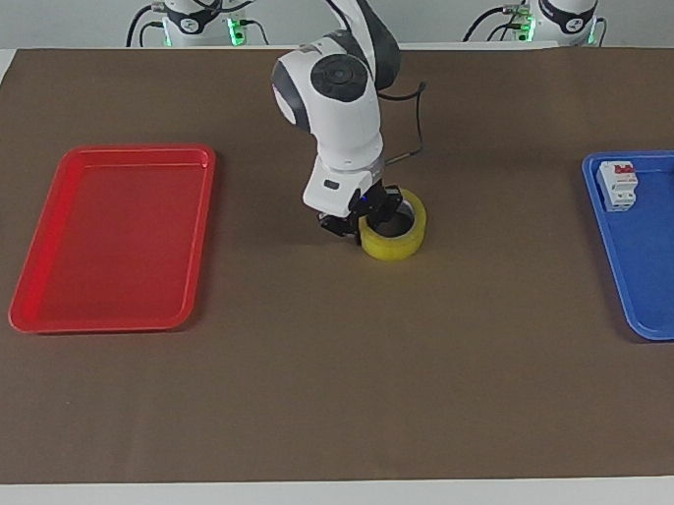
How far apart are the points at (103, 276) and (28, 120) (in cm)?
38.3
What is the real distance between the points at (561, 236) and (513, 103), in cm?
29.7
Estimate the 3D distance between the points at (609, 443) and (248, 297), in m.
0.552
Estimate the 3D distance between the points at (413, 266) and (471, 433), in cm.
25.9
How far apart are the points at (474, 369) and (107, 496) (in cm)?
50.8
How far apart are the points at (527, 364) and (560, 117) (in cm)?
48.4
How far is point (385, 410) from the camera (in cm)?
83.4
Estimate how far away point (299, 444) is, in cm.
80.5
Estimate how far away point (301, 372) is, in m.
0.860
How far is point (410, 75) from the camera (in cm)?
121.0
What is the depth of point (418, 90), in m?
1.194
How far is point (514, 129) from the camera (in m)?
1.132
